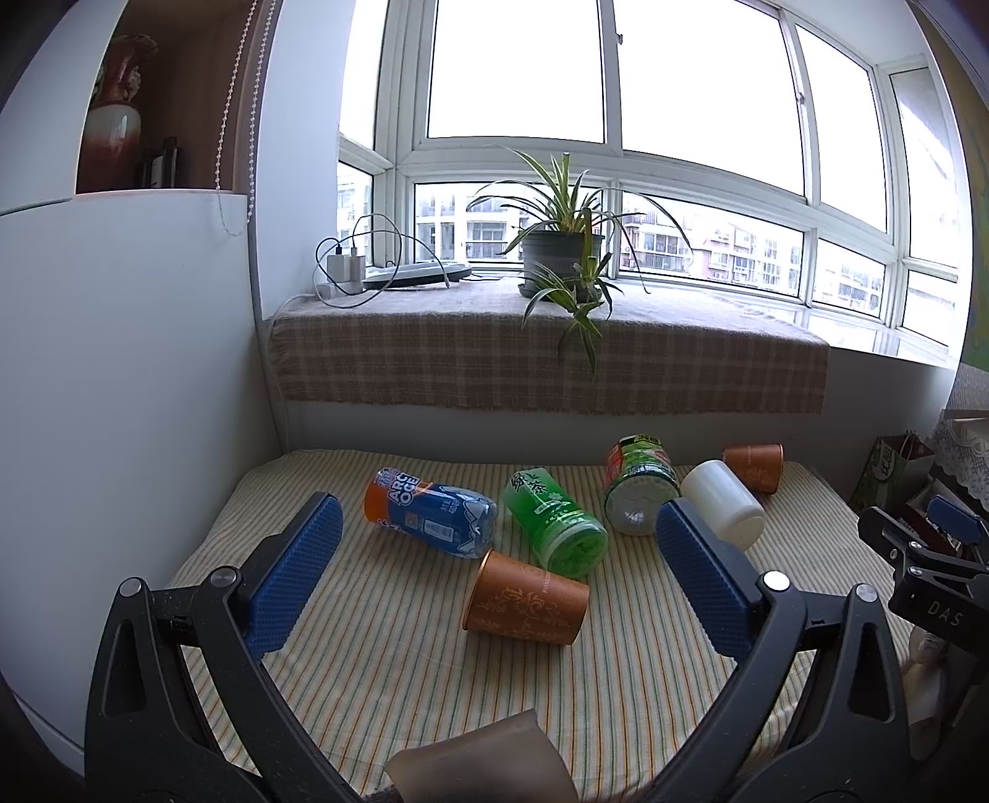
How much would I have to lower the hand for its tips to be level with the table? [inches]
7.9 inches
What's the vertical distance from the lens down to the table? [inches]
11.1 inches
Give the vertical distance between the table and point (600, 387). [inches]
3.9 inches
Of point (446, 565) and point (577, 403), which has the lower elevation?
Point (446, 565)
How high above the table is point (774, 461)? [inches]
2.3 inches
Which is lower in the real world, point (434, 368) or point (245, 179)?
Point (434, 368)
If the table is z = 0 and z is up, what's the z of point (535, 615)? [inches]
1.9 inches
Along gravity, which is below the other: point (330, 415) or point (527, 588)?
Point (330, 415)
